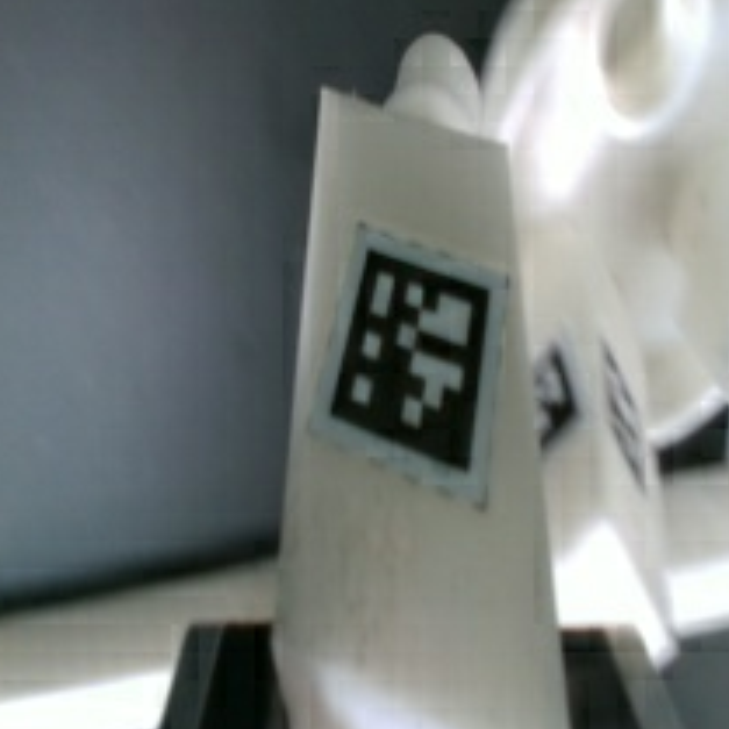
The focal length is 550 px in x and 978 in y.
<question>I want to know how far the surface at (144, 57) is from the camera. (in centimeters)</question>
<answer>18.2 cm</answer>
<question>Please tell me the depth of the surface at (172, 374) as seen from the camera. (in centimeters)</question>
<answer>22.1 cm</answer>
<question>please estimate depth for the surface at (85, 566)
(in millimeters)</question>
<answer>254 mm</answer>
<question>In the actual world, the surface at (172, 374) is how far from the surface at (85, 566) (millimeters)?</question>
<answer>78 mm</answer>
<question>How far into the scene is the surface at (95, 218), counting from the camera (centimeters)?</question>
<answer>20.0 cm</answer>
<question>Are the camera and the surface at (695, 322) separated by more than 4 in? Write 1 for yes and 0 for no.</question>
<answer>1</answer>
